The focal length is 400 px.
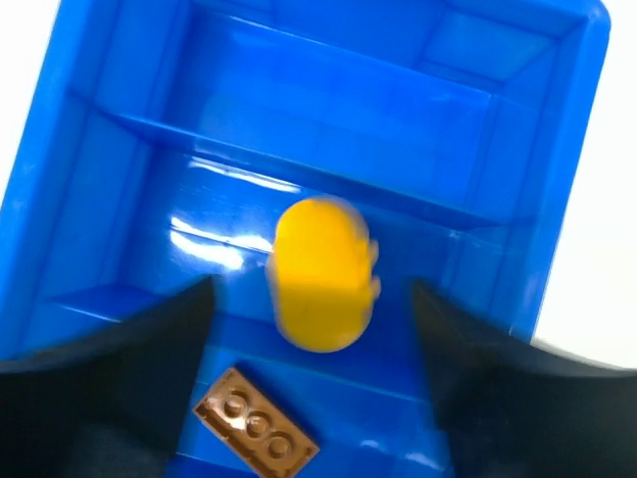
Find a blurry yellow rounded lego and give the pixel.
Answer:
(324, 273)

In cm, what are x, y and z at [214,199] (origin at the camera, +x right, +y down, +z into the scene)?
(-5.7, -2.2, 22.1)

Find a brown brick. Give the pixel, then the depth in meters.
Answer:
(257,431), 0.213 meters

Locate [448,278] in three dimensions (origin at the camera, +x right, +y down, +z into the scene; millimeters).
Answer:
(72, 22, 219)

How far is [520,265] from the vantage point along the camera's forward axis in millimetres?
150

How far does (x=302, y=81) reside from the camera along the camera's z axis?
22.4cm

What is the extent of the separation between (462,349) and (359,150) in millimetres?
158

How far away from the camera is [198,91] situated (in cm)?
22.2

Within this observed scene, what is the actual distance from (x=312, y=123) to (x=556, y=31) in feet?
0.40

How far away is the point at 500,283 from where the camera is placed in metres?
0.16

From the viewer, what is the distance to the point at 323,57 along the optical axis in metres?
0.22

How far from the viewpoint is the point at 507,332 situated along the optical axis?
94 millimetres

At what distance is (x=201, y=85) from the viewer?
0.22 m

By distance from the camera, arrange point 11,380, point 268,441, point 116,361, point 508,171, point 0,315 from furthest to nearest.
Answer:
point 268,441 → point 508,171 → point 0,315 → point 116,361 → point 11,380

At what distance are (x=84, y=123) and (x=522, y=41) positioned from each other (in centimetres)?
18.8

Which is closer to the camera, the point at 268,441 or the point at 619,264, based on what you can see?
the point at 268,441

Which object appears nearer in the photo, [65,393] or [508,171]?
[65,393]

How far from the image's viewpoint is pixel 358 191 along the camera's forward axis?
0.19 meters

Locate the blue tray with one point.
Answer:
(564, 144)

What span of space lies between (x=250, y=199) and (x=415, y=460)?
6.31 inches
